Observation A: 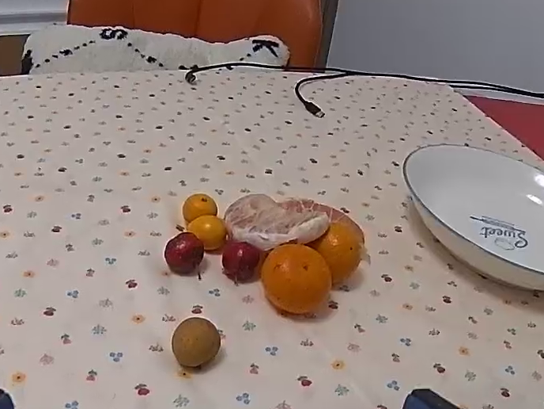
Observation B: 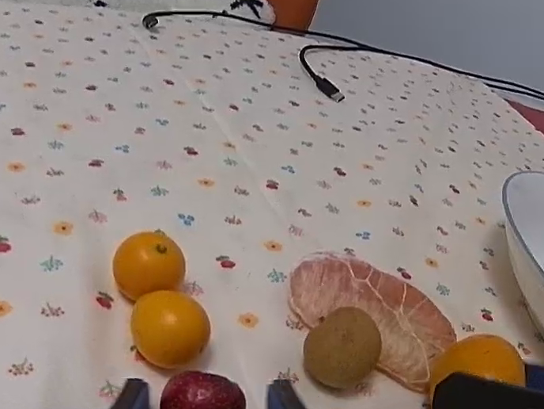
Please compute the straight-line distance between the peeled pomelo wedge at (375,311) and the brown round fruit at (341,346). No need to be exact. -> ~3 cm
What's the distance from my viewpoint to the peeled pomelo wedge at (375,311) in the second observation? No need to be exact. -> 21 cm or so.
